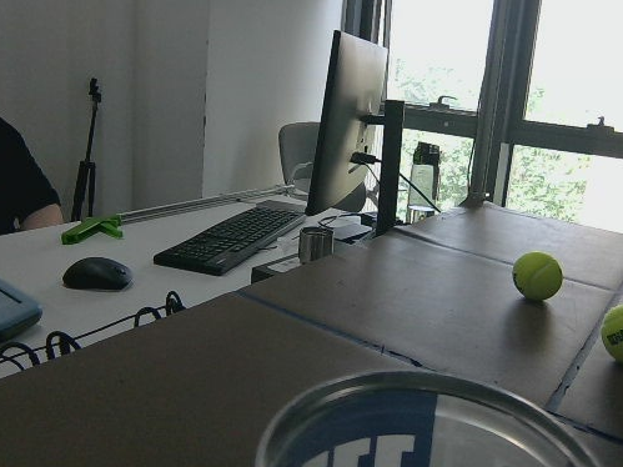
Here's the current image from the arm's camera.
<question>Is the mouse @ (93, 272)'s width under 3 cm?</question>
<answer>no</answer>
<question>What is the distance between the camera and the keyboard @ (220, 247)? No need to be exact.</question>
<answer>115 cm</answer>
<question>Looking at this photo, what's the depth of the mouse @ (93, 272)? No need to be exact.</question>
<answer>96 cm</answer>
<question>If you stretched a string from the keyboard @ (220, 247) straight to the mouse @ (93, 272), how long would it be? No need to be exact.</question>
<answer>25 cm</answer>
